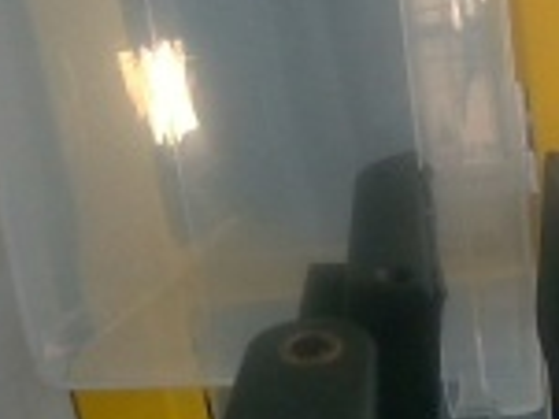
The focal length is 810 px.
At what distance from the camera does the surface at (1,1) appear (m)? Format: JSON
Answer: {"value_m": 0.172}
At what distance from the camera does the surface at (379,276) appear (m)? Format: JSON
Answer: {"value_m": 0.082}
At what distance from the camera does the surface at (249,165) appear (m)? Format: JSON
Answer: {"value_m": 0.171}
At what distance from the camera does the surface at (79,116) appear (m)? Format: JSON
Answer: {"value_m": 0.175}
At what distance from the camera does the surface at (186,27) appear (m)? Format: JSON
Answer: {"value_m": 0.169}
